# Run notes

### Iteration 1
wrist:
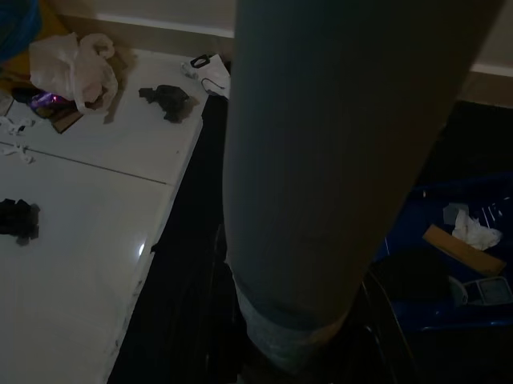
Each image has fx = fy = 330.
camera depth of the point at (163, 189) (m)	0.755

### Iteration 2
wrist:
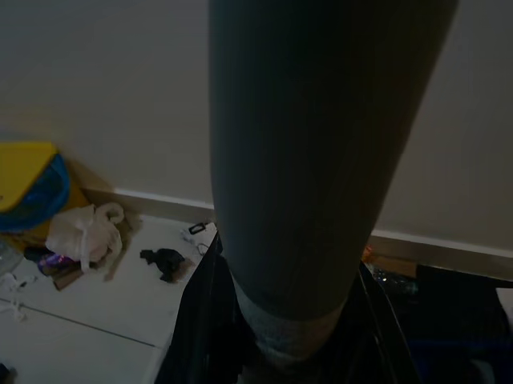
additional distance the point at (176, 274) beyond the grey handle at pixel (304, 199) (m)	0.815
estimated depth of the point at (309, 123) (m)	0.049
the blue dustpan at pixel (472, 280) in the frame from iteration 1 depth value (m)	0.583
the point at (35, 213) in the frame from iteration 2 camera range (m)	0.842
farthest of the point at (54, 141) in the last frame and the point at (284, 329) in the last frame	point at (54, 141) in the last frame
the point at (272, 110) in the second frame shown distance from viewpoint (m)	0.050
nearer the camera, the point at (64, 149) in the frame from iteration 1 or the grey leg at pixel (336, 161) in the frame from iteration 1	grey leg at pixel (336, 161) in the frame from iteration 1
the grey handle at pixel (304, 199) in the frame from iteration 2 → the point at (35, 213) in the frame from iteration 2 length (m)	0.990
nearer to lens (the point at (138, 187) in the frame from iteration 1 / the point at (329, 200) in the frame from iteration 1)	point at (329, 200) in the frame from iteration 1
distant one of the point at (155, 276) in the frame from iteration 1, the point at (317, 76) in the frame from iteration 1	point at (155, 276) in the frame from iteration 1
